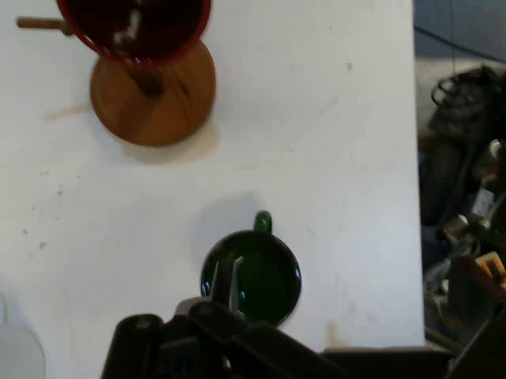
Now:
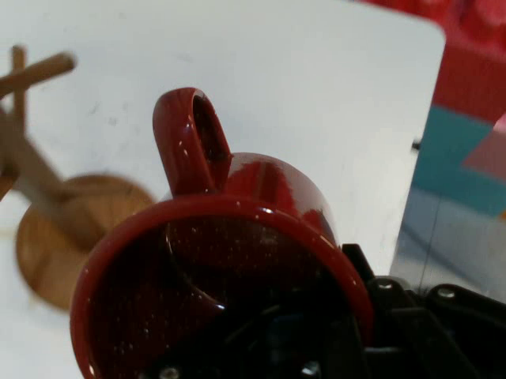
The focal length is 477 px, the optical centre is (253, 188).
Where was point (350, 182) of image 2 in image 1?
out of view
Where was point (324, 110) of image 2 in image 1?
out of view
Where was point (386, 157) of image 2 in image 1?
out of view
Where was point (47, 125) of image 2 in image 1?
out of view
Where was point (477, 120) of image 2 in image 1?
out of view
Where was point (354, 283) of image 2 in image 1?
moved
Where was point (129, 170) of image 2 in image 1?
hidden
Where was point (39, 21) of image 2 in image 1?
out of view
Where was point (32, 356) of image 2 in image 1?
[147, 173]
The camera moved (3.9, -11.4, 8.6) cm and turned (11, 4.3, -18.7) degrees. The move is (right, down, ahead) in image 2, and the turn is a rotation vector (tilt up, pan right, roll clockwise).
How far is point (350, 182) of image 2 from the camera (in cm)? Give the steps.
In image 1: out of view, so can't triangulate
Estimated depth ≈ 53.6 cm
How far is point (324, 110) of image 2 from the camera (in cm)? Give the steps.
In image 1: out of view, so can't triangulate
Estimated depth ≈ 57.7 cm
